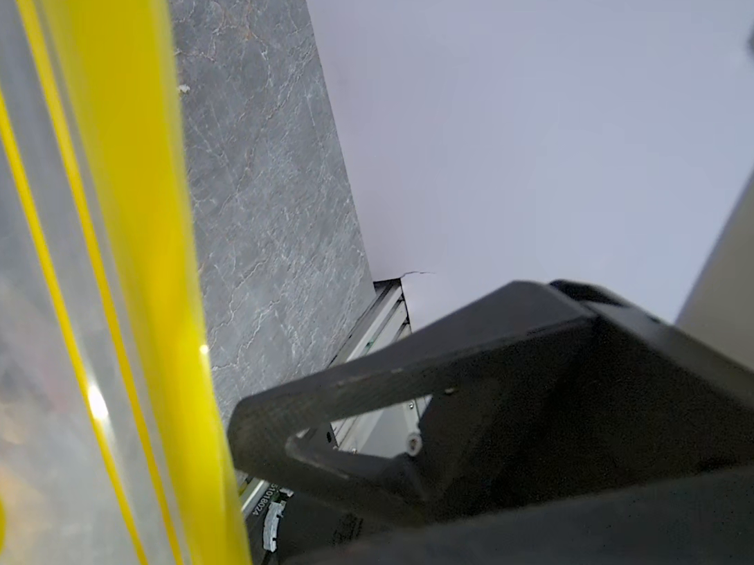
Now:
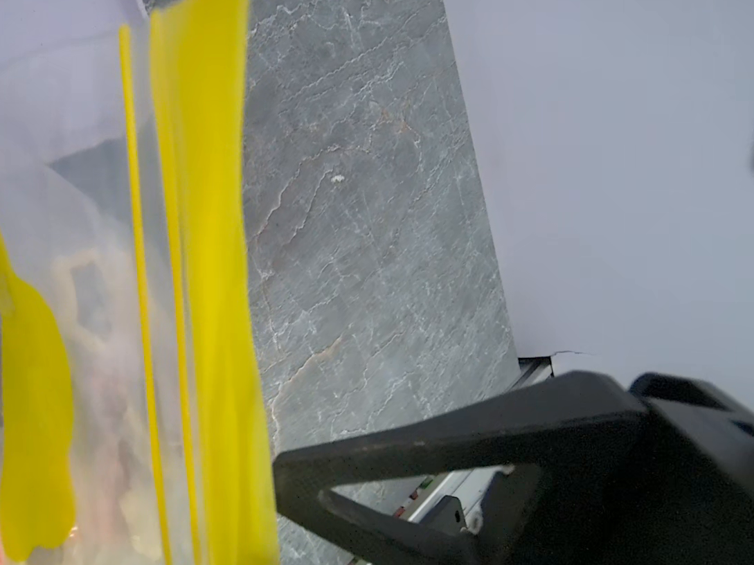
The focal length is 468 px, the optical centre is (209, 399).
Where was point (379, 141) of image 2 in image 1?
[224, 49]
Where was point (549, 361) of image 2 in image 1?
[399, 282]
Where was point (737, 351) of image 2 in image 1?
[543, 260]
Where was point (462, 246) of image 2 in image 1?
[317, 169]
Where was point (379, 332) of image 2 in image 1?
[241, 260]
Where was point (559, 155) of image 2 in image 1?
[398, 74]
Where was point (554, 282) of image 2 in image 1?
[400, 205]
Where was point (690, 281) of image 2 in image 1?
[508, 198]
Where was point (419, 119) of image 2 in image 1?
[265, 27]
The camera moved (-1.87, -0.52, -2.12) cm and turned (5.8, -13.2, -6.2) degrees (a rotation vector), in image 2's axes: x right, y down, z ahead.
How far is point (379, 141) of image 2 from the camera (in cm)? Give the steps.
In image 1: (224, 49)
Lens distortion: small, but non-square pixels can throw off triangulation
Depth by eye ≈ 34.5 cm
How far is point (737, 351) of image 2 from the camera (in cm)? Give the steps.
In image 1: (543, 260)
Lens distortion: small, but non-square pixels can throw off triangulation
Depth by eye ≈ 38.9 cm
